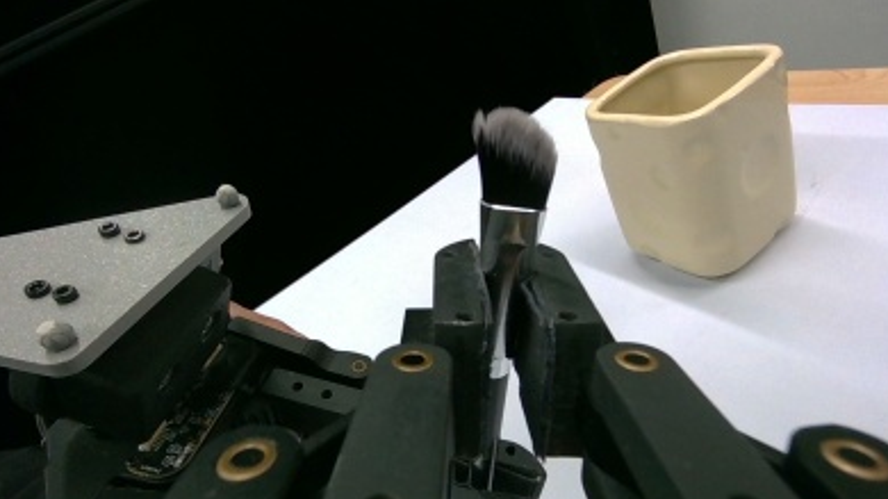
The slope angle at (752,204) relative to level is 89°.
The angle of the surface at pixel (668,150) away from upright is 2°.
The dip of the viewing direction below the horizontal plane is 29°.
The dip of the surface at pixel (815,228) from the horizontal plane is 0°.
